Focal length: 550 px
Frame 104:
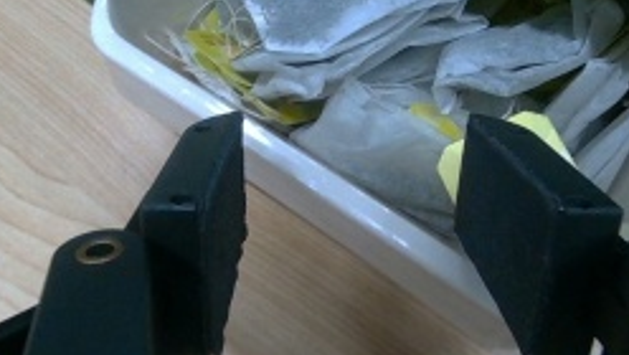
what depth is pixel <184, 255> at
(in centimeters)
That's 7 cm.
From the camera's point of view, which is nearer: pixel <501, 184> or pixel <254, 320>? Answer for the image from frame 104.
Pixel <501, 184> is in front.
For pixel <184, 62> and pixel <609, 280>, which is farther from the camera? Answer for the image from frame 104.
Pixel <184, 62>, I'd say.
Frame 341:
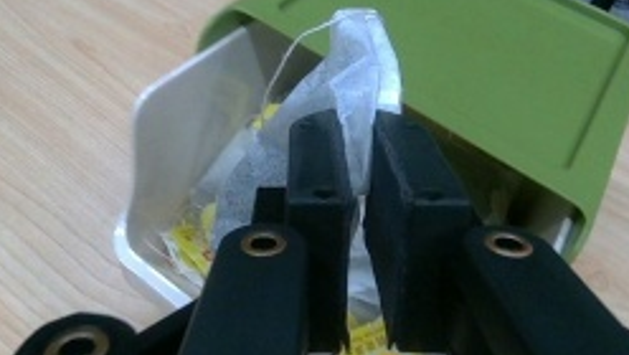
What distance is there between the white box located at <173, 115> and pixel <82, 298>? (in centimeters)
~11 cm
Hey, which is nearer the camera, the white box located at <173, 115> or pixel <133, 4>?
The white box located at <173, 115> is closest.
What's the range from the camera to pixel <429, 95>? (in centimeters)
It's roughly 19 cm from the lens.
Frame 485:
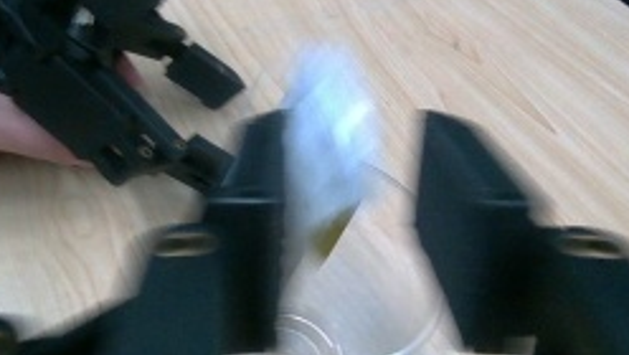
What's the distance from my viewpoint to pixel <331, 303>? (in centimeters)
Approximately 25 cm.
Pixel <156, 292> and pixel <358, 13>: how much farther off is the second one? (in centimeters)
I'd say 34 cm.
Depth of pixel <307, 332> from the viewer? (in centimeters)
Looks like 24 cm.
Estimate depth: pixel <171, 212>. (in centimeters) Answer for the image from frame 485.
Depth: 27 cm.
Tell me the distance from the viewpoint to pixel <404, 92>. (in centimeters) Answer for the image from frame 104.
Roughly 15 cm from the viewpoint.
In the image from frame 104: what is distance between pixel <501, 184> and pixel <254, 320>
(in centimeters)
That's roughly 10 cm.
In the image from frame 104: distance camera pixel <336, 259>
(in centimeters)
I'd say 17 cm.
